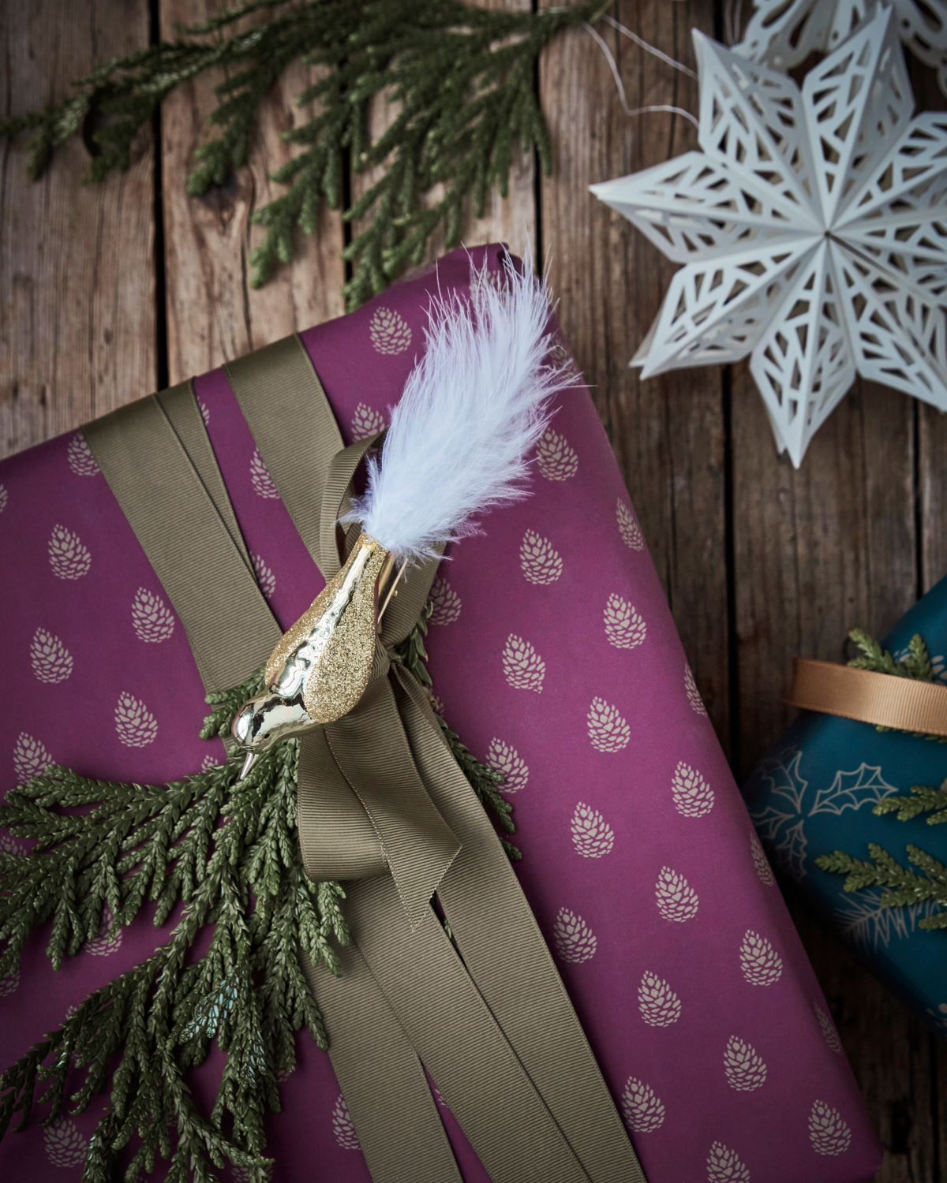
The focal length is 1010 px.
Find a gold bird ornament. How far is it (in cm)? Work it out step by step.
Pixel: (419, 494)
Edge pixels: (245, 774), (544, 281)
Size in the image = √((544 - 245)² + (774 - 281)²) = 577 px
Actual size ≈ 16.0 cm
Distance = focal length · actual size / size in the image = 1010 · 16.0 / 577 = 28.0 cm
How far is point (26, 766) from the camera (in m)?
0.320
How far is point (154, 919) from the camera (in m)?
0.314
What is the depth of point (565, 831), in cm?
31.9
